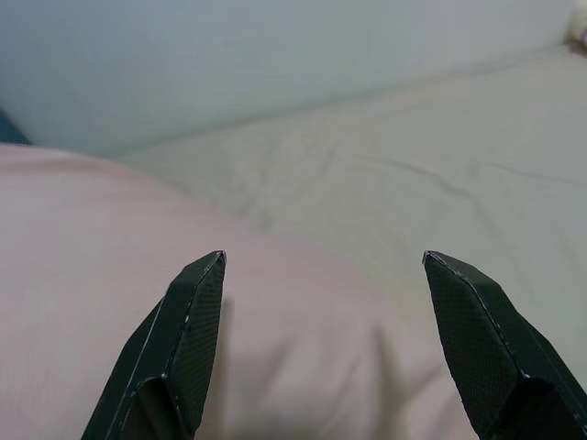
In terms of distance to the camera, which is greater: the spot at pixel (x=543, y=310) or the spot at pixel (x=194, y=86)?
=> spot at pixel (x=194, y=86)
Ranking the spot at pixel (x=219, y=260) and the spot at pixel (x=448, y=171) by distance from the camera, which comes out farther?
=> spot at pixel (x=448, y=171)
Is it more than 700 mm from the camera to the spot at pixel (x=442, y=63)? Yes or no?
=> Yes
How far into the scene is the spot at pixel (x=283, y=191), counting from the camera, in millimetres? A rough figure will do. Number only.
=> 644
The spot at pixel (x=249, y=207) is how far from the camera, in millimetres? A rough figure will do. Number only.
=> 630
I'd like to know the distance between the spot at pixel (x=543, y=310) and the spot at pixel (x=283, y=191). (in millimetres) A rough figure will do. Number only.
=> 406
